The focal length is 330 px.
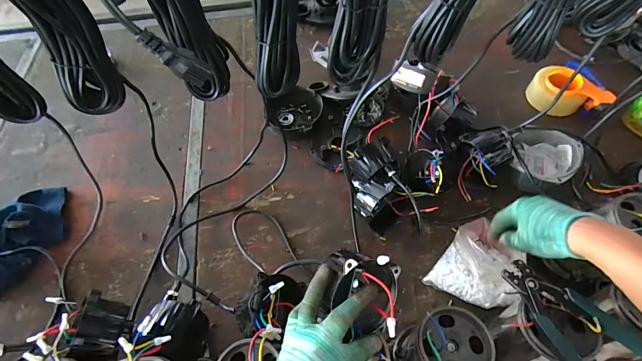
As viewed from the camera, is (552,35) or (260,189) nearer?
(552,35)

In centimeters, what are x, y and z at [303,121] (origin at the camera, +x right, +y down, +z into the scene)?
(-4.5, -14.7, 82.9)

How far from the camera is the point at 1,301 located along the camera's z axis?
2.169 feet

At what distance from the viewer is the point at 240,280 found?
647 mm

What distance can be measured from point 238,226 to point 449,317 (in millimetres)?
435

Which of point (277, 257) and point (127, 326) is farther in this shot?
point (277, 257)

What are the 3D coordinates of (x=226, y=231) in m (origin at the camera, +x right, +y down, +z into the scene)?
(-0.195, 0.106, 0.688)

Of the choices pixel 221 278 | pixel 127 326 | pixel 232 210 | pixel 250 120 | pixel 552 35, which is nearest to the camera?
pixel 552 35

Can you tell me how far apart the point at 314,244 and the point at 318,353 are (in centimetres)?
34.1

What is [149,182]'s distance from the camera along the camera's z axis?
2.519ft

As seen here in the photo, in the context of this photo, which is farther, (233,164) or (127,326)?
(233,164)

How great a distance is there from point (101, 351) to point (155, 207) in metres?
0.30

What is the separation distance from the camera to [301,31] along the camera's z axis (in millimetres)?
1001

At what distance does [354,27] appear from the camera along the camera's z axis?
390 millimetres

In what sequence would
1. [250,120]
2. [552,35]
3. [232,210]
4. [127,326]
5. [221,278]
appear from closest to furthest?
[552,35] → [127,326] → [221,278] → [232,210] → [250,120]

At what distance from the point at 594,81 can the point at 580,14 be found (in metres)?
0.36

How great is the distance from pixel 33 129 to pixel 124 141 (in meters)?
0.24

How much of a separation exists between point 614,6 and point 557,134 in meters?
0.30

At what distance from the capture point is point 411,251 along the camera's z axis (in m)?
0.67

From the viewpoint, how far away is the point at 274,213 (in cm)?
71.2

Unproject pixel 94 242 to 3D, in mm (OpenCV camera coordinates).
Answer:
(-478, 130, 698)

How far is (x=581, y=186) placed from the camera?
709 millimetres

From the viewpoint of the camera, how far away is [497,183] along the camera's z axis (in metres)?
0.68
